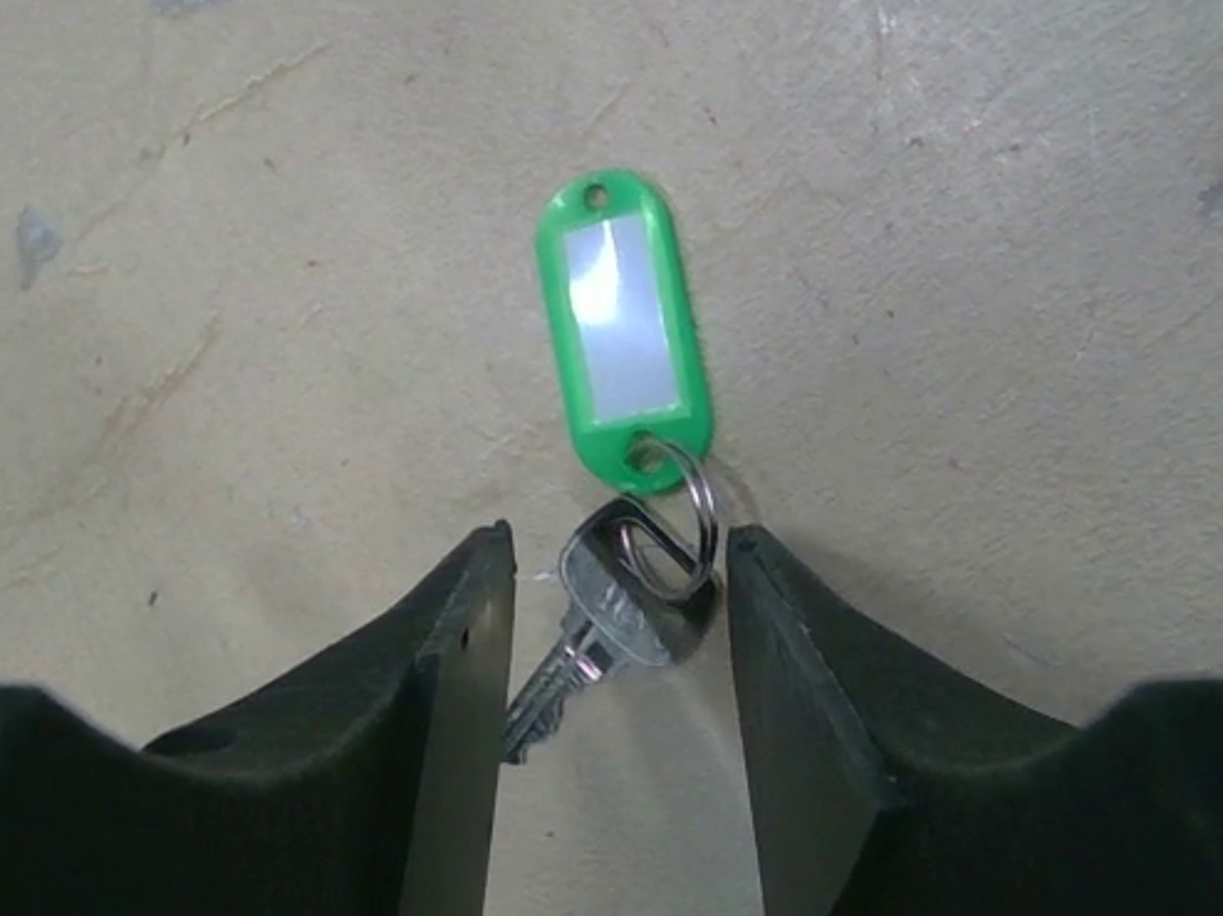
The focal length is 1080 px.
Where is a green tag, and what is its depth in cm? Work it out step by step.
Position in the image: (605, 233)
Opposite edges: (590, 176), (655, 491)
Size in pixels = √((655 − 590)² + (491 − 176)²) = 322 px
Actual size ≈ 4.9 cm
Depth = focal length × actual size / size in pixels = 1080 × 4.9 / 322 = 16.4 cm
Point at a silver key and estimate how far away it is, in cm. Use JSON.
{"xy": [635, 625], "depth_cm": 16.3}
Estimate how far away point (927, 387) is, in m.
0.142
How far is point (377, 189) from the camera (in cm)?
18.8
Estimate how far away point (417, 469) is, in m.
0.184
